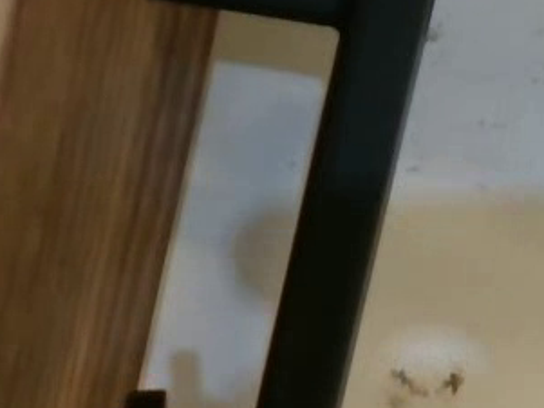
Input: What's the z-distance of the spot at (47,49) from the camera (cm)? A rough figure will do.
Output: 18 centimetres
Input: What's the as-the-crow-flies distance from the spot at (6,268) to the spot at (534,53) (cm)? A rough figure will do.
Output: 15 centimetres
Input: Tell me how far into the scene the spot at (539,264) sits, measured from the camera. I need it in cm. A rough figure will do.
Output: 27 centimetres
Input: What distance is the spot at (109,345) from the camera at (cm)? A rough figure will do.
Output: 25 centimetres
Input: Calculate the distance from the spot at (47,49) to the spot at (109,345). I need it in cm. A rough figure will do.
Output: 8 centimetres
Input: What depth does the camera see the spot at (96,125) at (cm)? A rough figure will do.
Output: 21 centimetres
